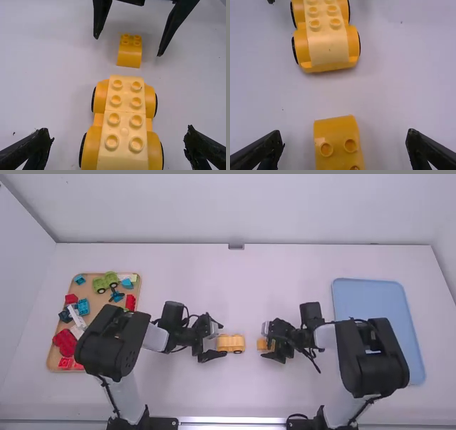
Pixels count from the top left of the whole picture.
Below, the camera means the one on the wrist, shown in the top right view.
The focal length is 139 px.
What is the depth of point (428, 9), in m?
0.191
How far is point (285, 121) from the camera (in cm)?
11.9
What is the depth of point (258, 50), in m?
0.146
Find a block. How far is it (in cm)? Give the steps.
Pixel: (337, 138)
Endpoints: (314, 145), (359, 142)
Apparent span = √((359 - 314)² + (145 - 142)²) = 45 px
True span ≈ 3.0 cm
Depth = focal length × true span / apparent span = 139 × 3.0 / 45 = 9.3 cm
